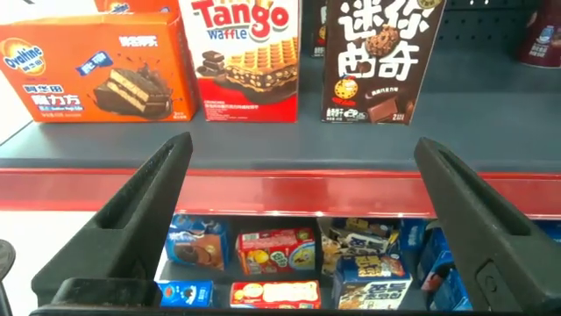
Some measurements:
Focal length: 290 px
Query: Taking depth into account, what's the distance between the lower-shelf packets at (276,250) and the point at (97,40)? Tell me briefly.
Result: Somewhere around 44.1 centimetres.
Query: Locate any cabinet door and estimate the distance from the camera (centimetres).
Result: I can't spot any cabinet door.
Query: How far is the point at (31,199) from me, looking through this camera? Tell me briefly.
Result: It's about 26.8 centimetres away.
